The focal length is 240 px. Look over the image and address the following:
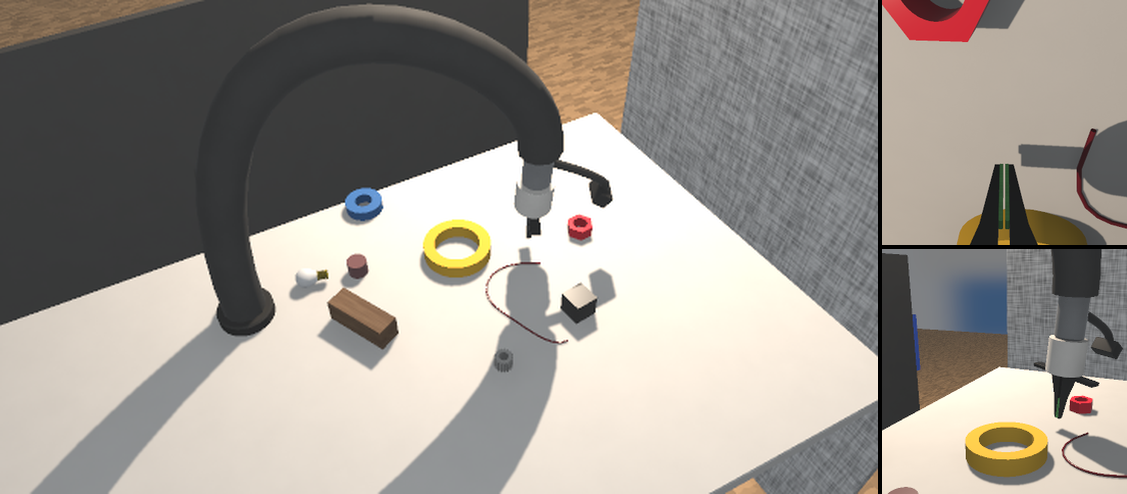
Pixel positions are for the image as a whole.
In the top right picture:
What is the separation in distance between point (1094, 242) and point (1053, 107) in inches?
5.61

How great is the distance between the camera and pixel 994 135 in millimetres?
142

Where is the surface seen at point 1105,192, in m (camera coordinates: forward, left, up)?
(0.165, -0.069, -0.047)

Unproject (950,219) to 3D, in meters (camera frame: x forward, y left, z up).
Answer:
(0.202, 0.045, -0.081)

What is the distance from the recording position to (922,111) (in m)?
0.135

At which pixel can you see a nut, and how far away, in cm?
[927, 13], 8.9 cm

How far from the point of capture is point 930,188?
0.179 meters

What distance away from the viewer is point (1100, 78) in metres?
0.115

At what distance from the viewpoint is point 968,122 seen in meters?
0.137

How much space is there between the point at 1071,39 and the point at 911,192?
0.156 m

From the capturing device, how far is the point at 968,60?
11.4 centimetres

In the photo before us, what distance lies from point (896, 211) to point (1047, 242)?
0.124 meters

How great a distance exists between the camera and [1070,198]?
0.565 feet

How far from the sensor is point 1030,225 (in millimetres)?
174
